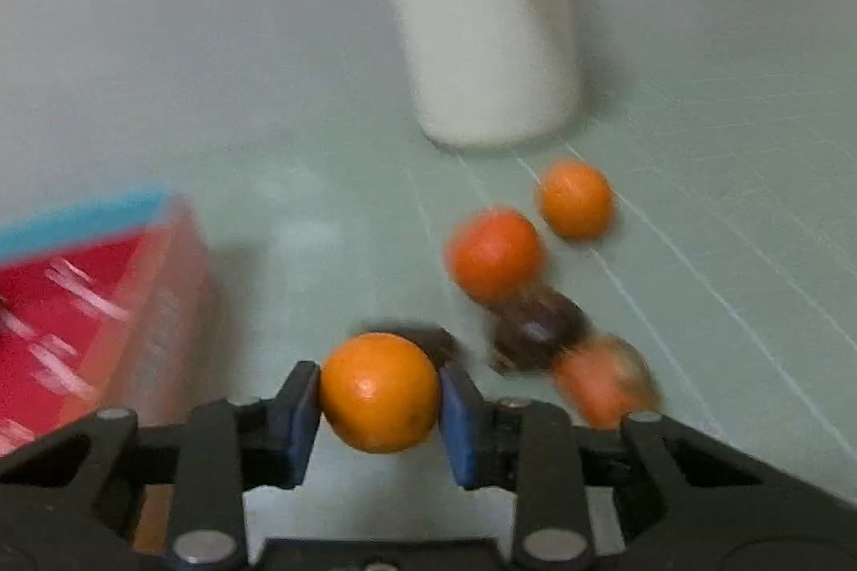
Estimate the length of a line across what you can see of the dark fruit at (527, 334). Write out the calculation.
True span: about 3.5 cm
Edges: (492, 352), (580, 308)
Span in pixels = sqrt((580 - 492)^2 + (352 - 308)^2) = 98 px
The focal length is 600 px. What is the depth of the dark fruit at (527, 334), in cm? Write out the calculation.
Depth = focal length * true span / span in pixels = 600 * 3.5 / 98 = 21.4 cm
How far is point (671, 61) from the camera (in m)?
0.524
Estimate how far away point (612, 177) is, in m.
0.335
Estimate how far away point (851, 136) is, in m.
0.311
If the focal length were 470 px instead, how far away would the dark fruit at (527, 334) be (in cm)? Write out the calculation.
Depth = focal length * true span / span in pixels = 470 * 3.5 / 98 = 16.8 cm
